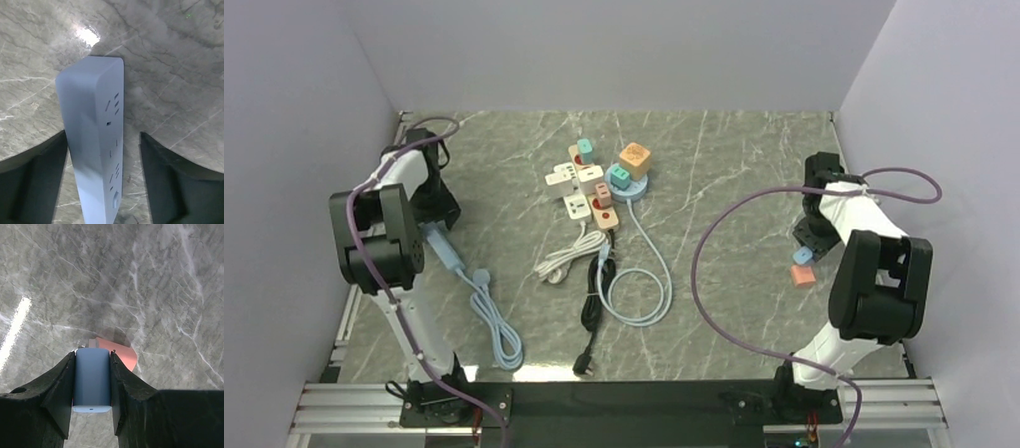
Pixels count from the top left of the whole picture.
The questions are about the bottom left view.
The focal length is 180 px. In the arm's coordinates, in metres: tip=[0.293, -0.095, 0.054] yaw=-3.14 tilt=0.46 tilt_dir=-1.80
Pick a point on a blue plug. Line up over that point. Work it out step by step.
Blue plug: at (91, 380)
Spot straight below the gripper: (92, 357)
Gap right in the image ≈ -0.003 m
Gap up in the image ≈ -0.002 m
Image right, in the arm's axes = (cos(yaw), sin(yaw)) = (cos(-3.14), sin(-3.14)) = (-1.000, -0.002)
Image up, in the arm's axes = (-sin(yaw), cos(yaw)) = (0.002, -1.000)
Move = gap right × image right + gap up × image up = -0.003 × (-1.000, -0.002) + (-0.002) × (0.002, -1.000) = (0.003, 0.002) m
New position = tip + move = (0.293, -0.095) + (0.003, 0.002) = (0.296, -0.093) m
Distance to move = √(0.003² + 0.002²) = 0.004 m
Already lined up (within 0.02 m)? 0.004 < 0.02, so yes
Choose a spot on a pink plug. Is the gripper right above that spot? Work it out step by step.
Pink plug: at (121, 351)
Spot straight below the gripper: (92, 357)
Gap right in the image ≈ 0.031 m
Gap up in the image ≈ -0.013 m (as if seen from straight overhead; perspective puts the point's pixel above the landing spot)
Image right, in the arm's axes = (cos(yaw), sin(yaw)) = (cos(-3.14), sin(-3.14)) = (-1.000, -0.002)
Image up, in the arm's axes = (-sin(yaw), cos(yaw)) = (0.002, -1.000)
Move = gap right × image right + gap up × image up = 0.031 × (-1.000, -0.002) + (-0.013) × (0.002, -1.000) = (-0.031, 0.013) m
New position = tip + move = (0.293, -0.095) + (-0.031, 0.013) = (0.262, -0.082) m
Distance to move = √((-0.031)² + 0.013²) = 0.034 m
Lined up (within 0.02 m)? 0.034 ≥ 0.02, so no
